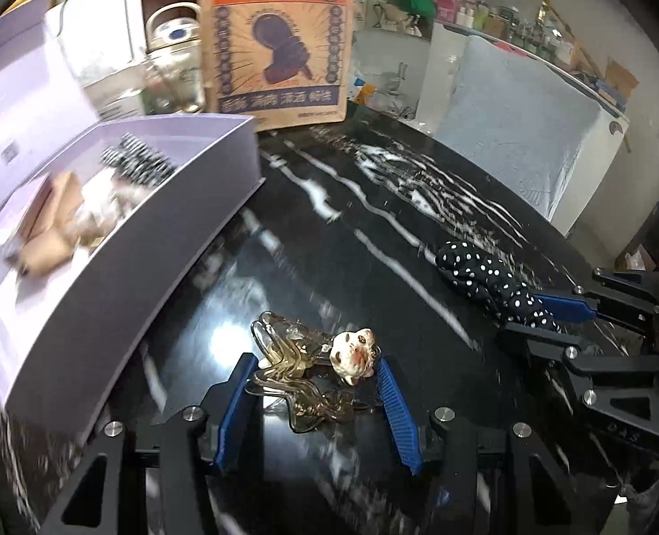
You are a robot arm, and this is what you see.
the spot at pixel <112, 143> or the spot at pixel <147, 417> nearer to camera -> The nearer one is the spot at pixel <147, 417>.
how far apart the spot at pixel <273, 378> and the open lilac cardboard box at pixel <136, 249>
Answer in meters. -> That's roughly 0.088 meters.
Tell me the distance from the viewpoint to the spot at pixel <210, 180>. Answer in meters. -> Around 0.150 meters.
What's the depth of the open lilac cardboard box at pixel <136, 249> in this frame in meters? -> Estimated at 0.109 meters.
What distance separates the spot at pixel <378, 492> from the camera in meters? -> 0.089 meters, roughly.
